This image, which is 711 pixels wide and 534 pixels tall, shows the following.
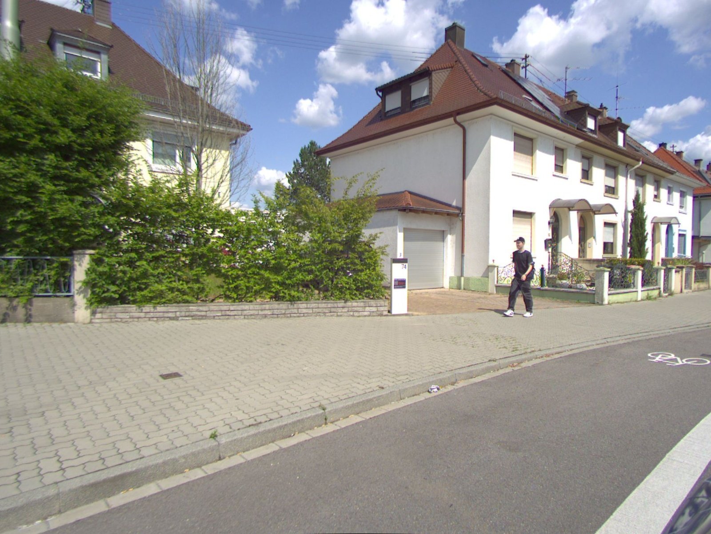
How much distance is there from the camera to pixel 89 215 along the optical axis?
798 centimetres

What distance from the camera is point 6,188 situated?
7307 mm

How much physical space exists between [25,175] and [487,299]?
10.9 m

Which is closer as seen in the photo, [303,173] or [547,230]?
[547,230]

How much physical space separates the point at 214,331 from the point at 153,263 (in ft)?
7.01

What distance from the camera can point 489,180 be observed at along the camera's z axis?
15254 millimetres

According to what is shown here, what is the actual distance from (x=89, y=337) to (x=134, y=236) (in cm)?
235

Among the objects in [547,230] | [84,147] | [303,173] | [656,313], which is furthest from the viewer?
[303,173]

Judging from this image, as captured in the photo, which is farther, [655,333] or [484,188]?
[484,188]

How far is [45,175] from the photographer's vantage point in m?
7.64

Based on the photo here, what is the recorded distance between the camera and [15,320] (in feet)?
25.6

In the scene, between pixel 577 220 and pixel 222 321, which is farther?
pixel 577 220

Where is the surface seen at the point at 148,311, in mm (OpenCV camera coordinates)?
(-3749, 776, 8071)

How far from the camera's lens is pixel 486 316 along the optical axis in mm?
9716

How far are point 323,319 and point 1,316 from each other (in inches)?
220

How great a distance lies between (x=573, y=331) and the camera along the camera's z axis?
8.38 meters

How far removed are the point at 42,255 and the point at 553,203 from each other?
56.0 feet

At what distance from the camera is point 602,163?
20.8m

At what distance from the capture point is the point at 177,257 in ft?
27.2

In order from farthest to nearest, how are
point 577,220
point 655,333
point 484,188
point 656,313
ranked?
point 577,220, point 484,188, point 656,313, point 655,333

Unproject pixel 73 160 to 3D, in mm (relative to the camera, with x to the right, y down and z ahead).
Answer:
(-5016, -1823, 7942)

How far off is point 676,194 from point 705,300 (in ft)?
60.3

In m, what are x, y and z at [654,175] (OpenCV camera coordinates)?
(17.51, -5.12, 25.44)
